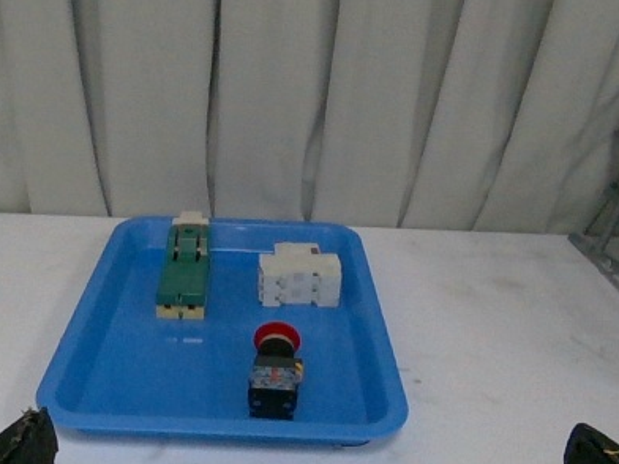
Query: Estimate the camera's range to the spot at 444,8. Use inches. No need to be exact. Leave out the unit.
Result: 25
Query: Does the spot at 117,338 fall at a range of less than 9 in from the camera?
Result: No
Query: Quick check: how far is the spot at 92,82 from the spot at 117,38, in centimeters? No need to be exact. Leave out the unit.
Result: 6
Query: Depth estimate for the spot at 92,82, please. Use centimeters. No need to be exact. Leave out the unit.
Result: 65
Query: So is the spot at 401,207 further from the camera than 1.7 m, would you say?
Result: No
